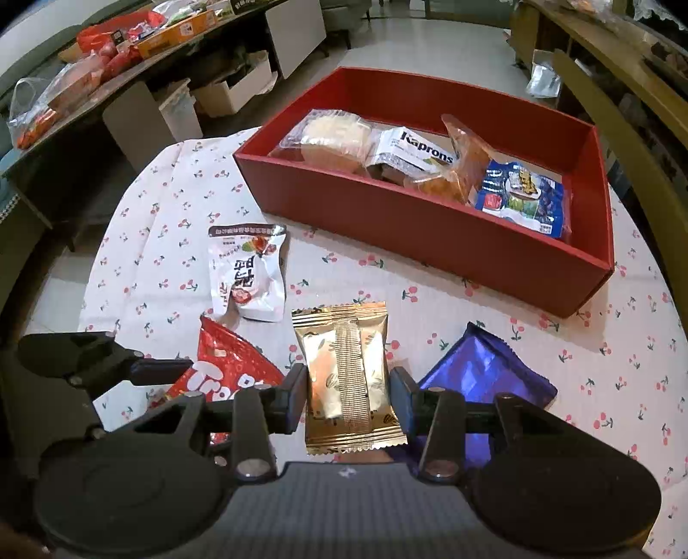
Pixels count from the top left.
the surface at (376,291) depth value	0.233 meters
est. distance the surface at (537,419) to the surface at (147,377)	0.205 meters
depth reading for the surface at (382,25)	1.542 meters
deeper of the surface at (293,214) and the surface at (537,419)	The surface at (293,214)
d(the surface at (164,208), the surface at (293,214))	0.179 meters
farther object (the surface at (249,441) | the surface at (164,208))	The surface at (164,208)
